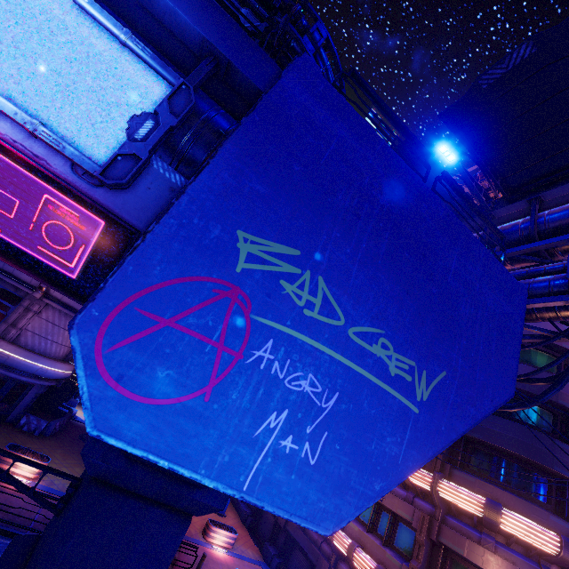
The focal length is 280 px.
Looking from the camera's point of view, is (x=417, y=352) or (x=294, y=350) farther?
(x=417, y=352)

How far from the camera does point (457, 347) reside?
5.36m

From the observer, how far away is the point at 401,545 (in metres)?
14.2

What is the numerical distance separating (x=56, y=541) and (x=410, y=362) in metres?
6.60

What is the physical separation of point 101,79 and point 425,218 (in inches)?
216

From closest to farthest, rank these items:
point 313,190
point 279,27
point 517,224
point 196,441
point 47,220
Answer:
point 196,441 → point 47,220 → point 313,190 → point 517,224 → point 279,27

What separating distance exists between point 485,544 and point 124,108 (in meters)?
18.4

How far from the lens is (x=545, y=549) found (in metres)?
10.8

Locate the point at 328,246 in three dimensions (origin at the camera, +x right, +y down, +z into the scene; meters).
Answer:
(0.68, -0.58, 4.38)

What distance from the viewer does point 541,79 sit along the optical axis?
7.86 metres

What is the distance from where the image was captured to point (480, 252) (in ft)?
20.7

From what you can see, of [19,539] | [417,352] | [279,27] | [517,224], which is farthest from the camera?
[279,27]

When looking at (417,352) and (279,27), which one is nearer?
(417,352)

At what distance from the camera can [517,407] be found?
7.77 meters

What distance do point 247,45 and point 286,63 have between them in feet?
37.3

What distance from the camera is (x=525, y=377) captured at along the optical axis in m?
7.95

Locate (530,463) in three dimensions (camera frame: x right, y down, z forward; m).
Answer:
(11.08, 8.07, 12.82)

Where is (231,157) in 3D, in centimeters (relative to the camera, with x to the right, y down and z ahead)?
(-72, -173, 388)

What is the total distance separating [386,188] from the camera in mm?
5230

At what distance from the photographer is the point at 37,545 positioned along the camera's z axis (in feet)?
17.9

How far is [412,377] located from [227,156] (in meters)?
4.44

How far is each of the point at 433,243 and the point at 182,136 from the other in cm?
483
